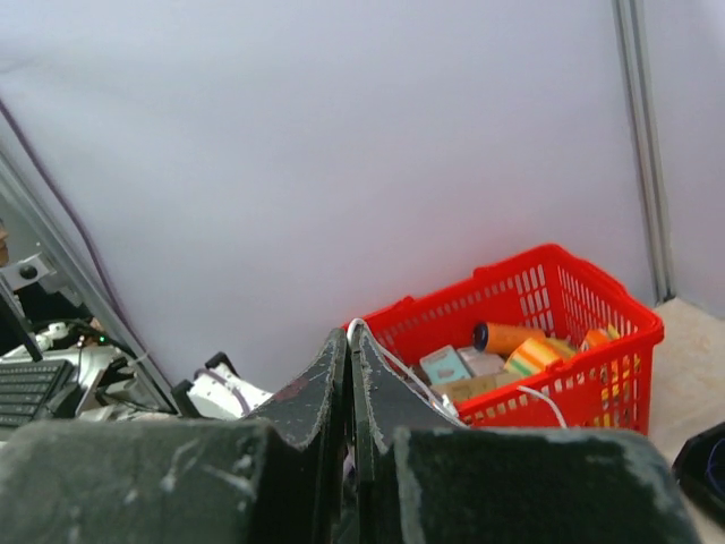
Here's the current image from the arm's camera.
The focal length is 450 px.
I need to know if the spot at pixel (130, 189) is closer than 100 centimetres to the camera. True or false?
True
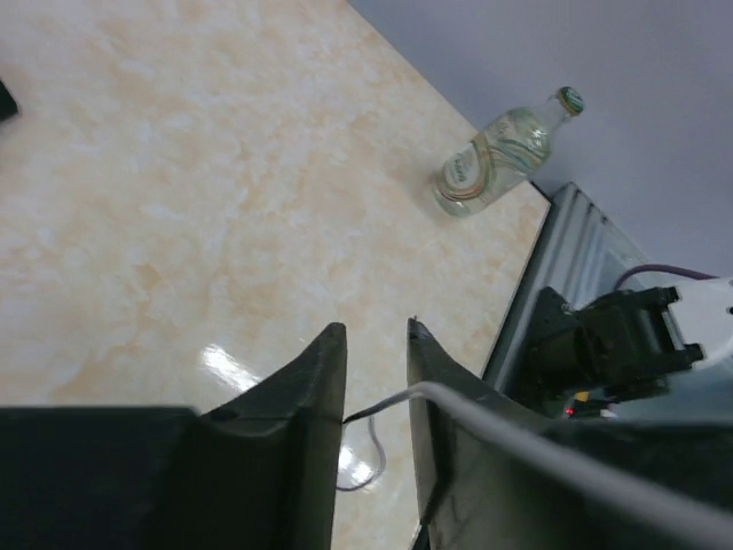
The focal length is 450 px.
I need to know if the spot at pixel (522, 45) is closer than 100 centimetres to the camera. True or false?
True
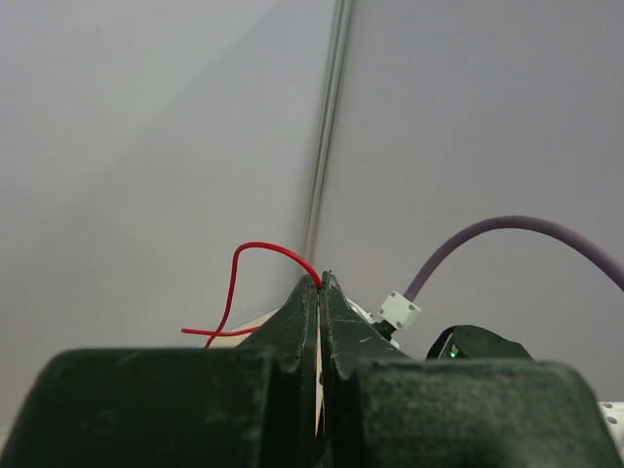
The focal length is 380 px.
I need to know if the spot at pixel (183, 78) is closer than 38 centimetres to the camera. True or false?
False
